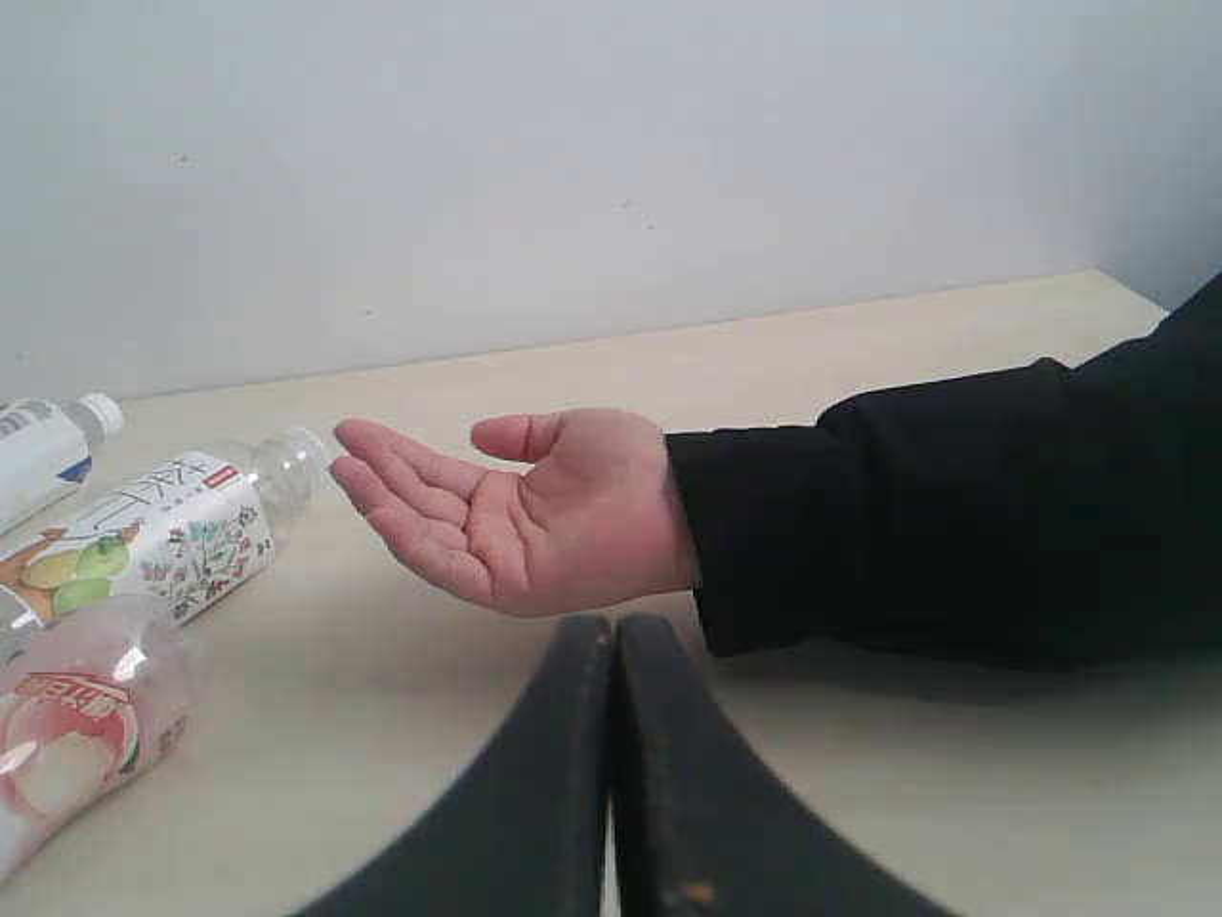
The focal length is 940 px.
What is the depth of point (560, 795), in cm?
7.6
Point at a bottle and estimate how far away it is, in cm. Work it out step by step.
Location: (188, 530)
Edge pixels: (127, 484), (194, 615)
Size in pixels = sqrt((194 - 127)^2 + (615 - 484)^2) = 147 px
Physical size: about 7.3 cm
Distance = focal length * physical size / size in pixels = 940 * 7.3 / 147 = 46.7 cm
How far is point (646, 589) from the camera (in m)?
0.327
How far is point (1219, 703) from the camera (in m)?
0.317
